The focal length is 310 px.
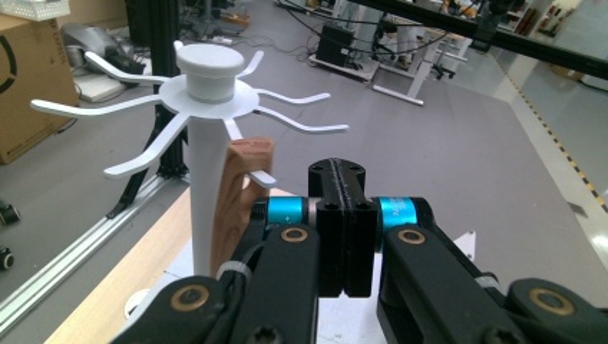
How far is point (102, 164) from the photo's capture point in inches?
59.28

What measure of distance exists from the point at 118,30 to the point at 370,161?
98.90 inches

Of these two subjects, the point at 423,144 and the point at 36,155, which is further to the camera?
the point at 423,144

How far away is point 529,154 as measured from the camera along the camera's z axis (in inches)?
106.69

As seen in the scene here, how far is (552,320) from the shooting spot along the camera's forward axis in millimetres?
49

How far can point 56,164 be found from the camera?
144.4 centimetres

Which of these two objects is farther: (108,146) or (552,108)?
(552,108)

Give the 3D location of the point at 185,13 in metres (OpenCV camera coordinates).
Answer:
(-1.190, -1.599, 3.134)

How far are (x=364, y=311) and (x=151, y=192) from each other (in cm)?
119.5

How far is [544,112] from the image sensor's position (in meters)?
3.727

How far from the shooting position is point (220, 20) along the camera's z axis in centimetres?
346.5

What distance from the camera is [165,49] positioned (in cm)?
111.8

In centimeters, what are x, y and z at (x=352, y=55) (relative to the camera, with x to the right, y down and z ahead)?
(50.9, -119.8, 320.8)

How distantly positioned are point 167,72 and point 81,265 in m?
0.766

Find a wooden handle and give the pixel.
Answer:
(238, 188)

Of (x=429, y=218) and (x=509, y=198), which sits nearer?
(x=429, y=218)

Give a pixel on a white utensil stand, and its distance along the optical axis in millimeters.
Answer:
(204, 178), 152 millimeters

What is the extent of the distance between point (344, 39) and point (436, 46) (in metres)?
0.846

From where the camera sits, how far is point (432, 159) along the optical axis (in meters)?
2.254
